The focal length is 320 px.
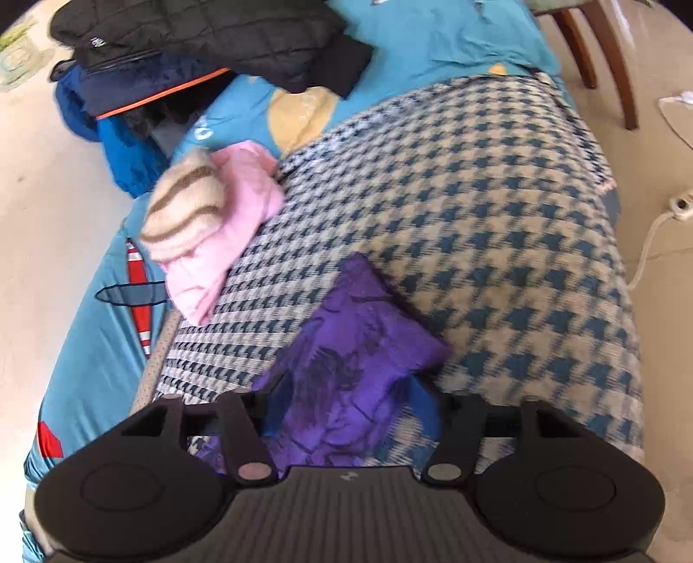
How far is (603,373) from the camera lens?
0.352ft

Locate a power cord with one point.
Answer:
(645, 247)

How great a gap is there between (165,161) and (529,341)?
0.605 metres

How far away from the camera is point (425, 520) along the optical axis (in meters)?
0.043

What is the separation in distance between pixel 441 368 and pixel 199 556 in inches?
5.66

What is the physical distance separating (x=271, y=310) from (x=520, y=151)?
246 mm

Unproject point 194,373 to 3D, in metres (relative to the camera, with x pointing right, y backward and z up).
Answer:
(-0.175, -0.330, -0.083)

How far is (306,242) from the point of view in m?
0.304

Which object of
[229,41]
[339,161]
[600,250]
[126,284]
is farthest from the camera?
[126,284]

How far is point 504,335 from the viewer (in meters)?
0.146

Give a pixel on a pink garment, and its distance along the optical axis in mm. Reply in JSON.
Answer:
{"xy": [234, 242], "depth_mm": 373}

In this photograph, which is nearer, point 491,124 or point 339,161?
point 491,124

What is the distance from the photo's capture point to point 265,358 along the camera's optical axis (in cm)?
25.8

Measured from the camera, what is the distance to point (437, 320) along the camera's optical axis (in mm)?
174

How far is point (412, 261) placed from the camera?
0.206m

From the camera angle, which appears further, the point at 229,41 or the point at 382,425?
the point at 229,41

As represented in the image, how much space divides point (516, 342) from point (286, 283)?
208 millimetres

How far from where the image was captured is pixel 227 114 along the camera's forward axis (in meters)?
0.399

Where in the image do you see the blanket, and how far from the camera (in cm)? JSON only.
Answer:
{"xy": [497, 195], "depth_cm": 18.7}

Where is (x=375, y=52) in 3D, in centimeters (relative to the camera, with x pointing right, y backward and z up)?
(2.9, -27.4, 26.8)
